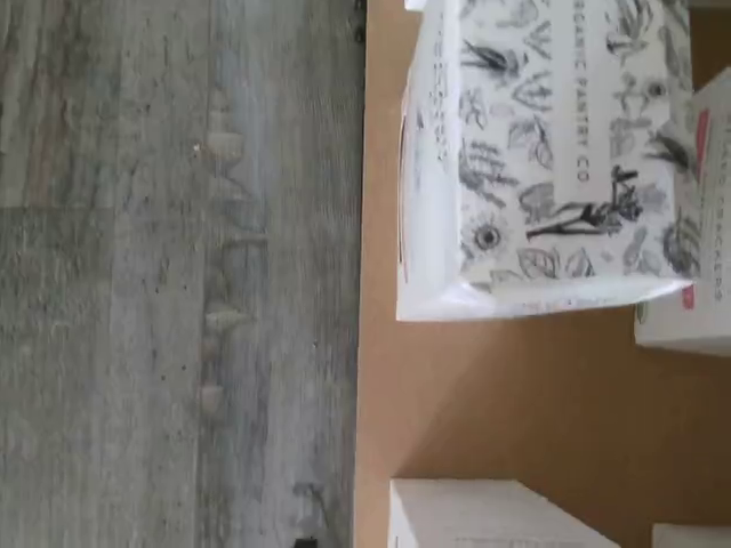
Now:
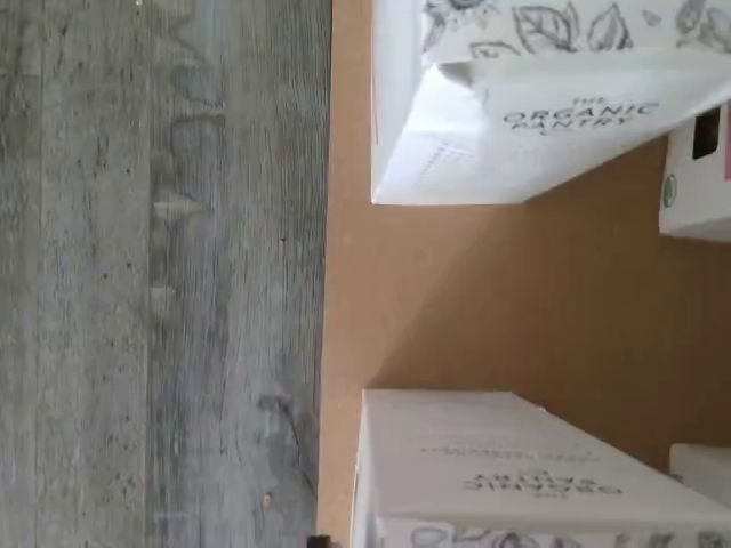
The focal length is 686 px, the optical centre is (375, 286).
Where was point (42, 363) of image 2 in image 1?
[107, 455]
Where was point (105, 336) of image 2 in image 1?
[162, 430]
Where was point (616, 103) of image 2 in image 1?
[587, 297]
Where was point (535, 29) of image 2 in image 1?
[531, 263]
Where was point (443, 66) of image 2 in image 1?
[473, 284]
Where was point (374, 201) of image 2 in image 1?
[398, 319]
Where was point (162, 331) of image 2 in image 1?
[211, 425]
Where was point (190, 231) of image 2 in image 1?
[236, 337]
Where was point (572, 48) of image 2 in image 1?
[556, 276]
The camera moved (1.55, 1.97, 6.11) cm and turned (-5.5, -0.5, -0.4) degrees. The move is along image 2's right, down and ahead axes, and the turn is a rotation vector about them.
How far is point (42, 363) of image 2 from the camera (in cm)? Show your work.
Match in image 1: (107, 455)
Lens distortion: small
Corrected for the turn = (107, 455) rotated by (5.5, 0.5, 0.4) degrees = (118, 384)
Shift in x = 118 − 42 = 76 px
Pixels from centre = 118 − 375 = -257 px
Depth = (focal length × move right − pixels from centre × move ahead) ÷ shift = (686 × 1.55 − (-257) × 6.11) ÷ 76 = (1063.3 − (-1570.27)) ÷ 76 = 2633.57 ÷ 76 = 34.7 cm
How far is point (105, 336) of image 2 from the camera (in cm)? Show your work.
Match in image 1: (162, 430)
Lens distortion: small
Corrected for the turn = (162, 430) rotated by (5.5, 0.5, 0.4) degrees = (171, 361)
Shift in x = 171 − 105 = 66 px
Pixels from centre = 171 − 375 = -204 px
Depth = (focal length × move right − pixels from centre × move ahead) ÷ shift = (686 × 1.55 − (-204) × 6.11) ÷ 66 = (1063.3 − (-1246.44)) ÷ 66 = 2309.74 ÷ 66 = 35.0 cm
